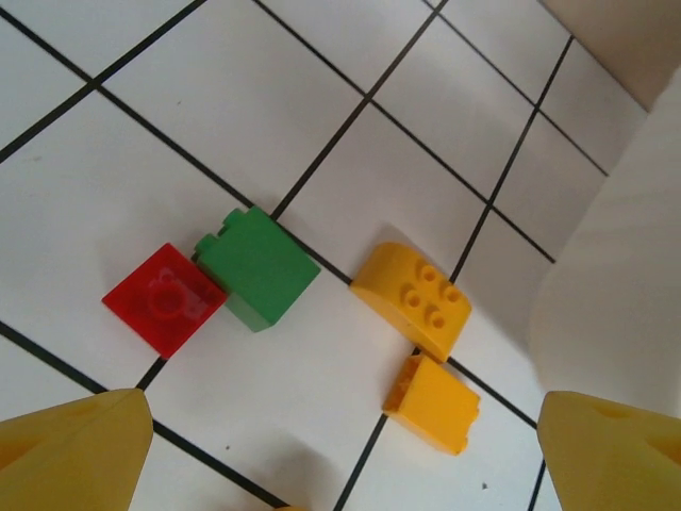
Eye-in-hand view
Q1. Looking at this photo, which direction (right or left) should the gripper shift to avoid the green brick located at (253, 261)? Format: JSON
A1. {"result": "right"}

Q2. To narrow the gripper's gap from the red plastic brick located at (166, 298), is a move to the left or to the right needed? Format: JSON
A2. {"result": "left"}

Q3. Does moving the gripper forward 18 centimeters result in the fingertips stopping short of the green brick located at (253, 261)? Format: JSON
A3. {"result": false}

